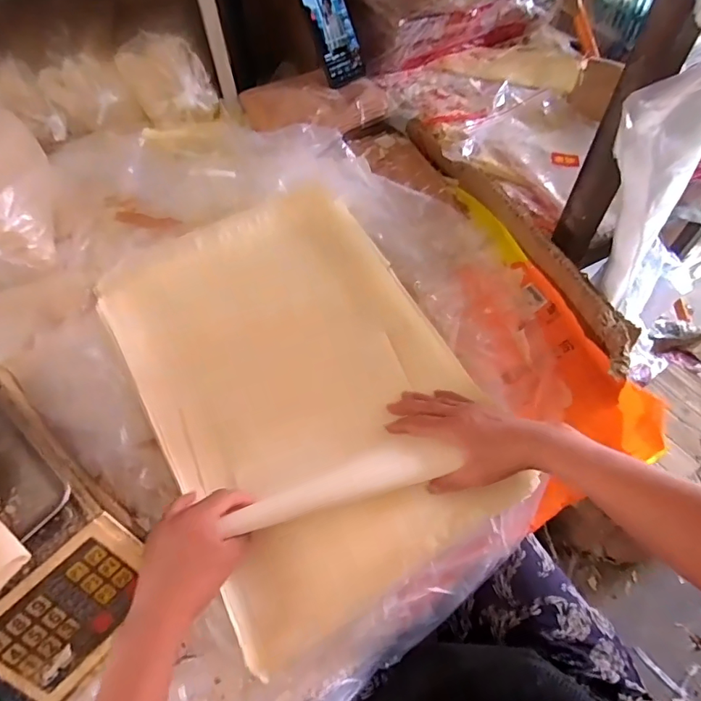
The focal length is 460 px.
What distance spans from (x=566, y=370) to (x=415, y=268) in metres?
0.239

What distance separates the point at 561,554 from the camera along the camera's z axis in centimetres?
90.3

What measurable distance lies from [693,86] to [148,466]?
1.992ft

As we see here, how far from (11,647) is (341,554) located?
0.276 m

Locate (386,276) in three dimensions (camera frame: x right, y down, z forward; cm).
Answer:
(4.8, -9.4, 60.3)

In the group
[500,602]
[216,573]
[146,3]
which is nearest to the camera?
[216,573]

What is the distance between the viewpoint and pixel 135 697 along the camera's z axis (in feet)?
1.004

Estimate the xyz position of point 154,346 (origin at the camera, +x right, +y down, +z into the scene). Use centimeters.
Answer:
(-23.4, -0.2, 57.5)

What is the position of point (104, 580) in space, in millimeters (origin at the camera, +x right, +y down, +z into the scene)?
(-214, 202, 412)

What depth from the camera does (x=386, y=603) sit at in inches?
17.13

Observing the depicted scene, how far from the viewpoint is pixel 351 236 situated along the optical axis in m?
0.643

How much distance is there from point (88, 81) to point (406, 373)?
0.686 meters

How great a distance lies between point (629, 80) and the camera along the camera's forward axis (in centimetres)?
43.7

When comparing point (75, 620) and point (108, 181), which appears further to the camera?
point (108, 181)

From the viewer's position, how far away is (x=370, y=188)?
681mm

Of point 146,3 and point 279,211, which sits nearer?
point 279,211

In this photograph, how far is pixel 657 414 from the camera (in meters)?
0.478

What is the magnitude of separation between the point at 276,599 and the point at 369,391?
0.232 m

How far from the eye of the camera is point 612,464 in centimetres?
37.0

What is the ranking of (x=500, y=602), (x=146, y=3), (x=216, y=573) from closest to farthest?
1. (x=216, y=573)
2. (x=500, y=602)
3. (x=146, y=3)

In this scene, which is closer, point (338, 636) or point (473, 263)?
point (338, 636)

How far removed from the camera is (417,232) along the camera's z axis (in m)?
0.643

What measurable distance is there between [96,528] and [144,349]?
0.224m
